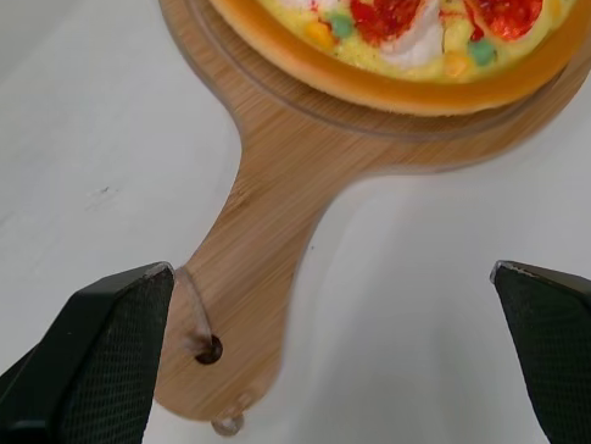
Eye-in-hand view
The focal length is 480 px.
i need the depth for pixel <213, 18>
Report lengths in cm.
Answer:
17.5cm
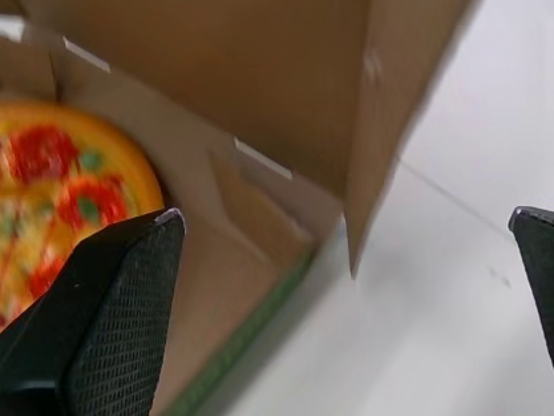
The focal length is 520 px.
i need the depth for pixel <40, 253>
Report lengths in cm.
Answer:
22.5cm
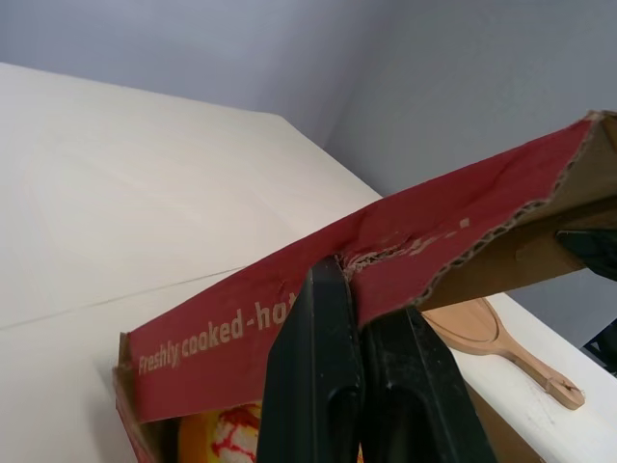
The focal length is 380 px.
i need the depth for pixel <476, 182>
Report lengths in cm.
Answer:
7.8cm
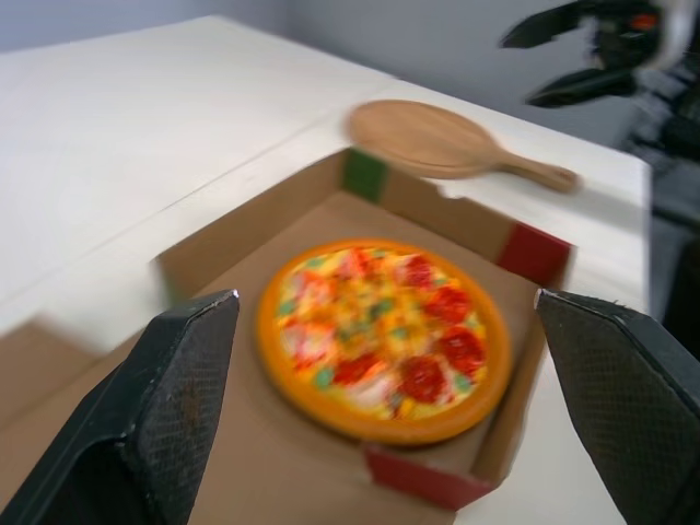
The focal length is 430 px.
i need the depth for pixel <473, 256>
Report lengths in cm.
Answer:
37.3cm
